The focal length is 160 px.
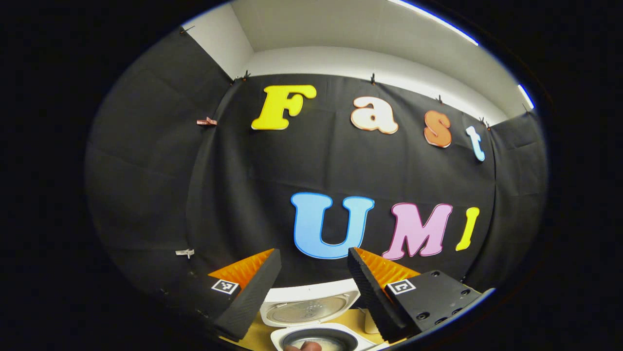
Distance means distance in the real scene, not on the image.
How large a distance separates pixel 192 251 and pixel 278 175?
60.5cm

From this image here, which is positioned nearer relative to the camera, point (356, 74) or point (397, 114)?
point (397, 114)

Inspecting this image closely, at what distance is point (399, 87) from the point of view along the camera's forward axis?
67.3 centimetres

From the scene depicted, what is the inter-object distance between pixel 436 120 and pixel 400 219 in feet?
2.103

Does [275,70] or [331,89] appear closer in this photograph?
[331,89]

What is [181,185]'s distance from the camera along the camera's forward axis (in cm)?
50.6

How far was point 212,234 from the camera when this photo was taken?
21.95 inches

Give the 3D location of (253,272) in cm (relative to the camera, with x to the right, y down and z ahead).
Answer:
(-4.3, 7.7, 8.8)

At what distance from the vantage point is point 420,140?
1.950ft

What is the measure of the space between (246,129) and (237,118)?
4.25 inches

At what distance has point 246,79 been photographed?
74.4 centimetres

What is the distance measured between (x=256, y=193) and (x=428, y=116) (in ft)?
3.177

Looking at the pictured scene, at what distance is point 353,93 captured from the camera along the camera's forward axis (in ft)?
2.196

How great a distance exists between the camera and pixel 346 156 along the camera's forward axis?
61.4cm

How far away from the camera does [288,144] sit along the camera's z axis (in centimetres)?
63.8

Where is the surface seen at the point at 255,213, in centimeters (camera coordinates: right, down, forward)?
(-23.3, 15.7, 58.3)

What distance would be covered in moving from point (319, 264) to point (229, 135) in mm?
757

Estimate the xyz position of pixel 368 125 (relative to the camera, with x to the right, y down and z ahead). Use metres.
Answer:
(0.250, -0.273, 0.634)

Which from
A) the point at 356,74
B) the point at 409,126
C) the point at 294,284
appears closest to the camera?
the point at 294,284

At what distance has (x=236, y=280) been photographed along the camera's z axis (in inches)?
2.88

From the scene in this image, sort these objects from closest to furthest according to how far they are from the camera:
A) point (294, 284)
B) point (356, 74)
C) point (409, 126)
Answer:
point (294, 284) → point (409, 126) → point (356, 74)

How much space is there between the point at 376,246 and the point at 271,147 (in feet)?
2.095

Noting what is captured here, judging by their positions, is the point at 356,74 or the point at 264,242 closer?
the point at 264,242
